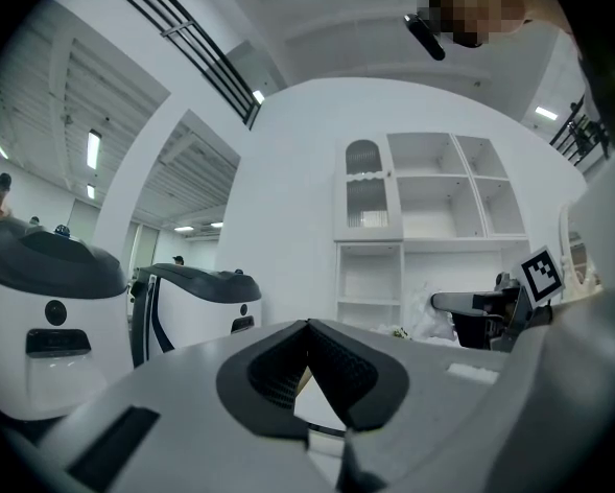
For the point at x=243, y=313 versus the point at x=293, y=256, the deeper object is the point at x=293, y=256.
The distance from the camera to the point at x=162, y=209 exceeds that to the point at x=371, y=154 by 278 centimetres.
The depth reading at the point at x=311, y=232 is 104 centimetres.
